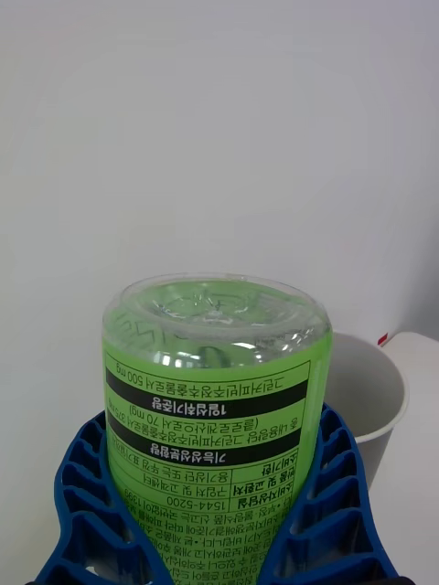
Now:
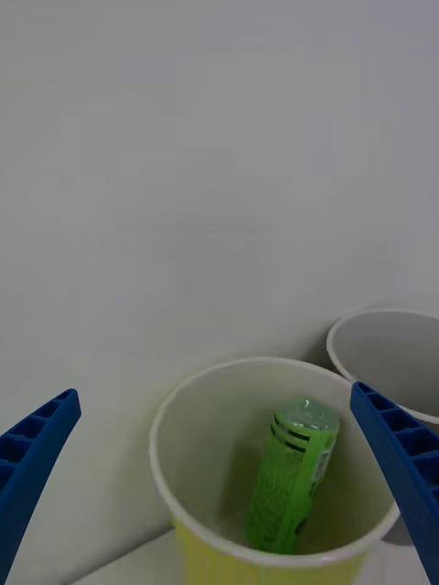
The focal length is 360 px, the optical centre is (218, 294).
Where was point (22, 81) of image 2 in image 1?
out of view
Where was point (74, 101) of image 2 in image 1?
out of view
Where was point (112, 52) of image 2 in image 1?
out of view
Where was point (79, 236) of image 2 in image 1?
out of view
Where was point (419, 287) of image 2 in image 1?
[320, 304]
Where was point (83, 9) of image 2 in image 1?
out of view
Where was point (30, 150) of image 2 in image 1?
out of view
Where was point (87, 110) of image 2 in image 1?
out of view
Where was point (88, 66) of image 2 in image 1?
out of view
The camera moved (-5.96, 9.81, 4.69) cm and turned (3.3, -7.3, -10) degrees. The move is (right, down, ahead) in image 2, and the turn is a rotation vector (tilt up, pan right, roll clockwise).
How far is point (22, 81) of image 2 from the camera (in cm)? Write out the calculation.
In image 1: out of view, so can't triangulate
Depth ≈ 22.7 cm
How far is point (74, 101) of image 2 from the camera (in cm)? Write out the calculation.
In image 1: out of view, so can't triangulate
Depth ≈ 24.5 cm
